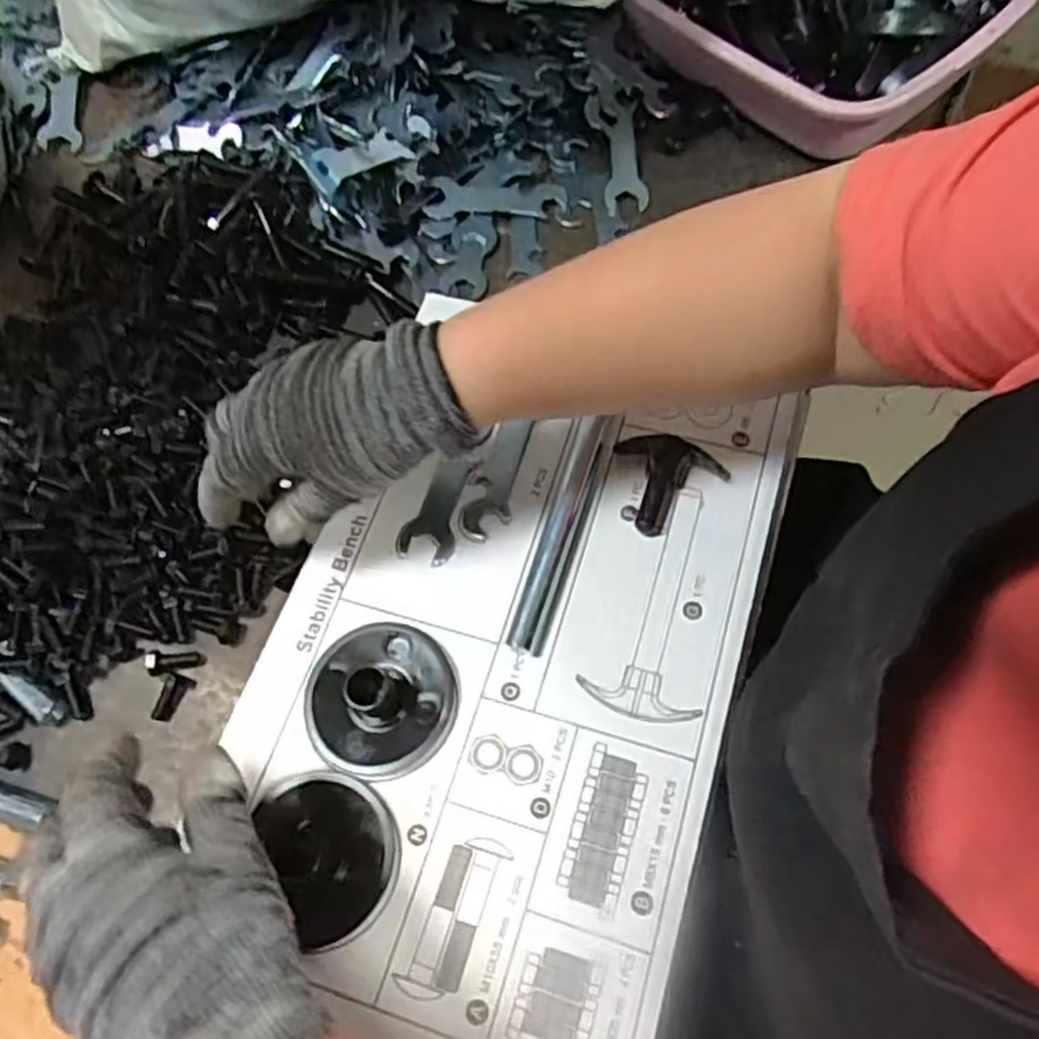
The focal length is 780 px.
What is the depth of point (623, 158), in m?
0.53
